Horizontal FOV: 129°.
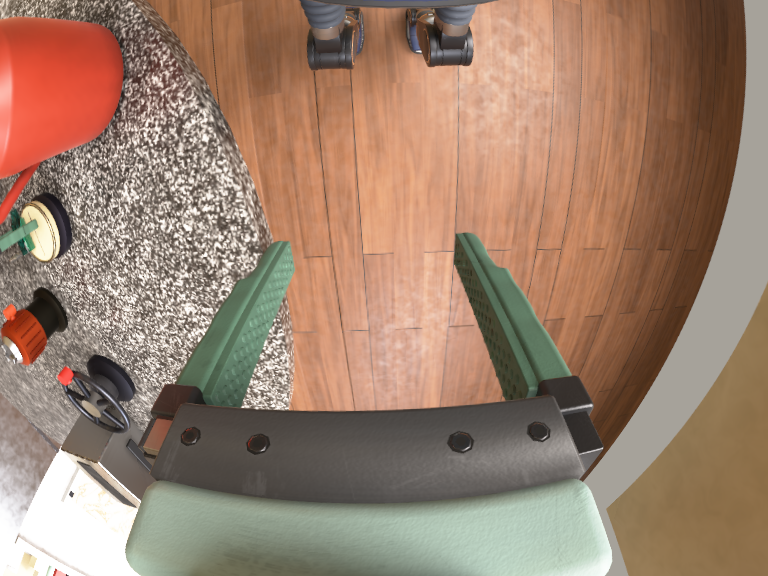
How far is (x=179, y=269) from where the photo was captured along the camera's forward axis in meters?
0.472

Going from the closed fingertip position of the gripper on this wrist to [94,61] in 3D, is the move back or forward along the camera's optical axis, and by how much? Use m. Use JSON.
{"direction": "forward", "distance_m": 0.072}

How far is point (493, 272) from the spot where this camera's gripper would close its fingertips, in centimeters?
6.4

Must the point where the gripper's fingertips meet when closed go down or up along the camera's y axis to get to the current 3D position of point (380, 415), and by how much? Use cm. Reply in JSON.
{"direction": "down", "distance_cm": 4.2}

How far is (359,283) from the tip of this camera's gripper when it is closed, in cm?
134.6

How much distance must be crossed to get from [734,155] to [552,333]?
1.592 meters

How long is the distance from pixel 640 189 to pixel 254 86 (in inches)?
68.39

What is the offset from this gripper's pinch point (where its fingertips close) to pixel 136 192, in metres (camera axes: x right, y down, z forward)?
(-0.365, -0.125, 0.235)

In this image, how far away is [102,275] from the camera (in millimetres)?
474

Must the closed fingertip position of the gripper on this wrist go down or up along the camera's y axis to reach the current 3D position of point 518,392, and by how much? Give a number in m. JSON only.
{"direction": "down", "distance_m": 0.046}

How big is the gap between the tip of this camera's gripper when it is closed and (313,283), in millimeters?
1374

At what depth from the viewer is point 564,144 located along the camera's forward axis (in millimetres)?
1172

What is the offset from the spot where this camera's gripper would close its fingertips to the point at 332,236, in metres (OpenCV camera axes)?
(-0.208, -0.195, 1.221)

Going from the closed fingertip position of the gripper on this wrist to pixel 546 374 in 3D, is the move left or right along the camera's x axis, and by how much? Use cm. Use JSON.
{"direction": "right", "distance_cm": 4.8}

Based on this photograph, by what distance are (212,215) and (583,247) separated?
1.547 meters

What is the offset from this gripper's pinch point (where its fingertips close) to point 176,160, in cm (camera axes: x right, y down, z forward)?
(-27.8, -15.6, 21.6)

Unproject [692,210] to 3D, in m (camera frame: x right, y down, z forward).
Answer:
(1.686, -0.424, 1.285)

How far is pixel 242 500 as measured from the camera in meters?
0.045

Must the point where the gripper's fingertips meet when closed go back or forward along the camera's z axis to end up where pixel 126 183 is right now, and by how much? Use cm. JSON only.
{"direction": "forward", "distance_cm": 22.6}

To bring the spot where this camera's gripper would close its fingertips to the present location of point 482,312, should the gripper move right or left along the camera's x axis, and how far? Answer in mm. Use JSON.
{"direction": "right", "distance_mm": 41}
